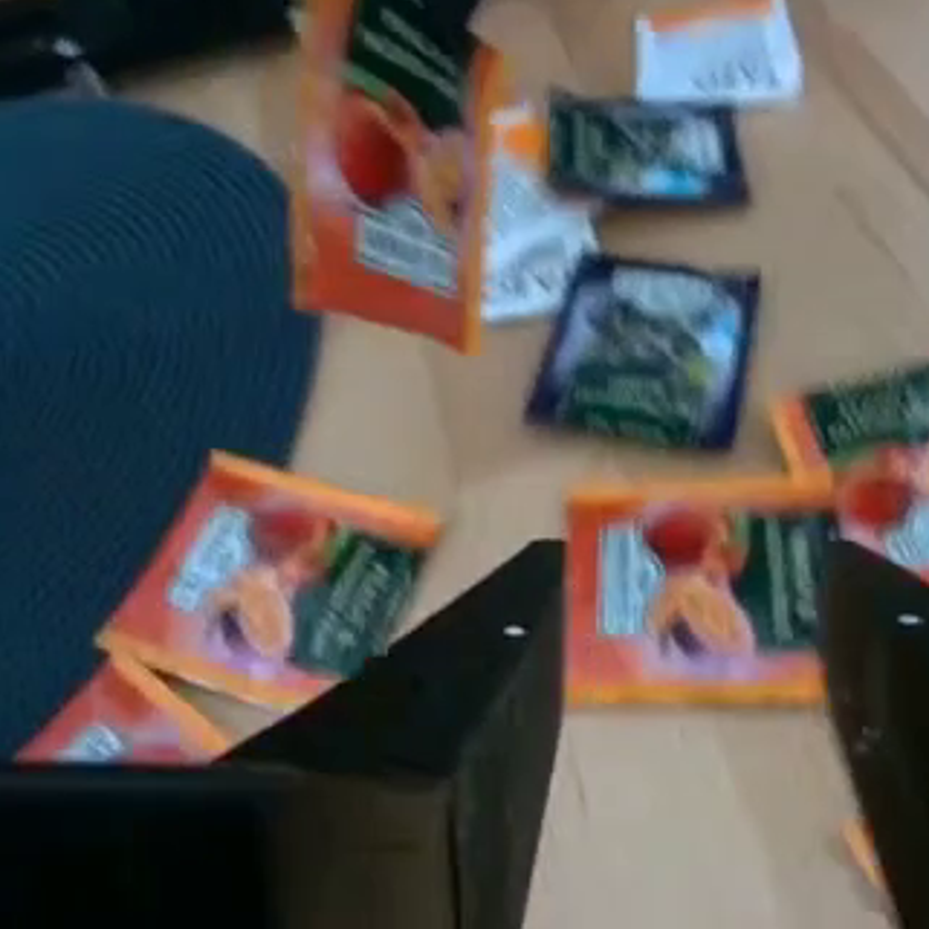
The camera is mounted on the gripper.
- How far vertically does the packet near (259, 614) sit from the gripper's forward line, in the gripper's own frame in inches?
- down 3.2in
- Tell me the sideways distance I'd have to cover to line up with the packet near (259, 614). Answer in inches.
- left 4.2in
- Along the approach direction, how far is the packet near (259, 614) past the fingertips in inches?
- about 5.0in
